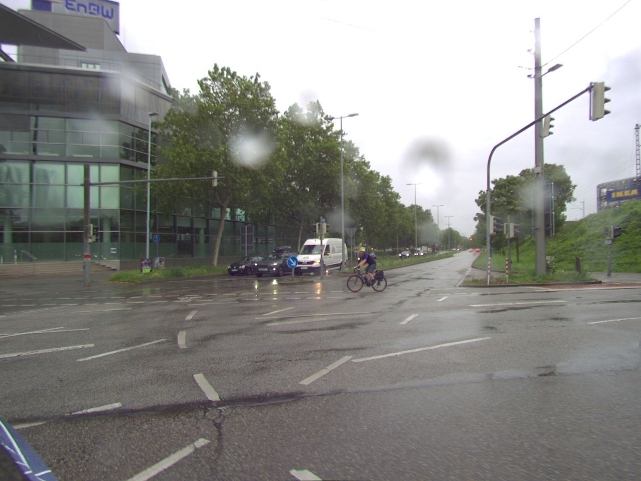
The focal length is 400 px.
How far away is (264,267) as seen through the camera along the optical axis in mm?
26657

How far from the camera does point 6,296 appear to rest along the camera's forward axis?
17366 millimetres

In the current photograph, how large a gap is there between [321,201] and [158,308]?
127 feet

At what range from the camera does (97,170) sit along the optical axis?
115 feet

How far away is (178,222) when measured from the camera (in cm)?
4943

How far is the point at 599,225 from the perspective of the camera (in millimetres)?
40055

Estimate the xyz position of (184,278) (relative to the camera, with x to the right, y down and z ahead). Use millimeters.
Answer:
(-9015, 2475, 26683)

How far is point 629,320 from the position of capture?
856cm

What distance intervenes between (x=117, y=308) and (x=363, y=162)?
51073 mm

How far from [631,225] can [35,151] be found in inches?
2186

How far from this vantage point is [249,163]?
28.6m

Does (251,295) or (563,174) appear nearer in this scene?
(251,295)

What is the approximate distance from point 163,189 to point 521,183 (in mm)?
31224

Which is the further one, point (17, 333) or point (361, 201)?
point (361, 201)

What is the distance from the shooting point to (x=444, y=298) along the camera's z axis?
44.2 feet

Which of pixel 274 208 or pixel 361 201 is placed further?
pixel 361 201

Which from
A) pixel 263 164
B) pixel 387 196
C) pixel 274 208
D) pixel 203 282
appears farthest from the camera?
pixel 387 196

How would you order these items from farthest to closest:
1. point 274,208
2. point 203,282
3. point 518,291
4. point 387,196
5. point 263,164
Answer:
1. point 387,196
2. point 274,208
3. point 263,164
4. point 203,282
5. point 518,291

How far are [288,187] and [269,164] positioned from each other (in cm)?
1261

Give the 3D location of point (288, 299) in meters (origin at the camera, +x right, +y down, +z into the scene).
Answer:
(-1.08, 1.95, 13.69)

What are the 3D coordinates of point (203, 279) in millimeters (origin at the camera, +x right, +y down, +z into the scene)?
(-8218, 2683, 28294)

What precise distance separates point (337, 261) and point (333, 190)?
44.7 ft

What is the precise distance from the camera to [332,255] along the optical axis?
1130 inches
